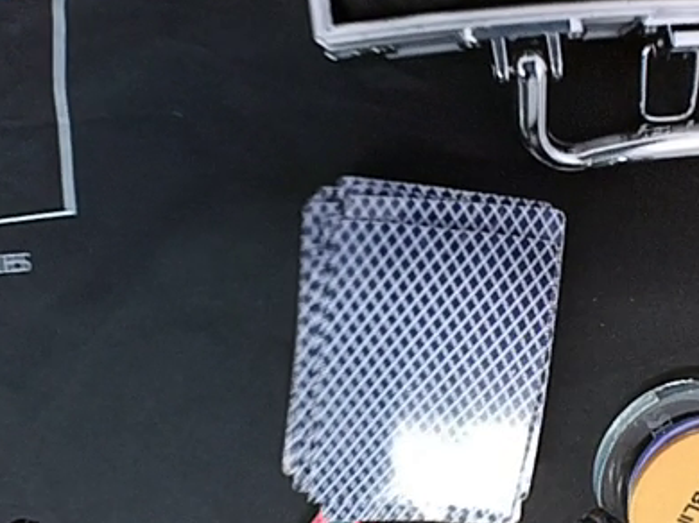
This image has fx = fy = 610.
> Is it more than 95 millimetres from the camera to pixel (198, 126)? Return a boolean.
True
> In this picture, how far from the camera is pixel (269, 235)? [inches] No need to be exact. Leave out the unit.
8
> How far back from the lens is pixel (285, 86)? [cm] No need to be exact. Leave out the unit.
19
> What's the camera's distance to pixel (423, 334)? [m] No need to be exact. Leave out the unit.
0.17
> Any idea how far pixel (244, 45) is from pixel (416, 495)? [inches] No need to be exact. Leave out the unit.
6
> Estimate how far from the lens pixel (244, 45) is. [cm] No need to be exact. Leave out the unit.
19
